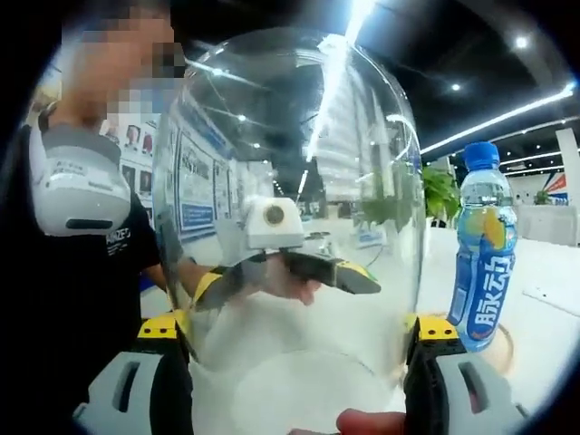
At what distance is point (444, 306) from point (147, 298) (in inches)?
74.11

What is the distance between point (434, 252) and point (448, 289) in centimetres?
34.4

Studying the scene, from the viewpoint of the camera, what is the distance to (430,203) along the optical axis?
0.432 metres

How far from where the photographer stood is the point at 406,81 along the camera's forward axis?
194.1 cm

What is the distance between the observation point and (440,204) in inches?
17.02

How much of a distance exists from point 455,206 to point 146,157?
216.7cm

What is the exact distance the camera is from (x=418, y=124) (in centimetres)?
295.6

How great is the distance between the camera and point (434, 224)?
2.847m

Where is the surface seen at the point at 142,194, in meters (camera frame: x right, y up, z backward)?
(-1.392, 0.262, -1.302)

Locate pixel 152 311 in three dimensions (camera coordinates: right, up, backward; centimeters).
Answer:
(-115.9, -70.4, -109.4)

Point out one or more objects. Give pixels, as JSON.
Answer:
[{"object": "clear cover", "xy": [290, 207]}, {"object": "bottle", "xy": [482, 249]}, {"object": "wall posters", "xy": [196, 186]}]

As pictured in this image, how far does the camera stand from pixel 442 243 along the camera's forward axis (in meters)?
0.674

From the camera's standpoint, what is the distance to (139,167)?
4.046 ft

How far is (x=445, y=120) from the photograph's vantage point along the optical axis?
8.255ft
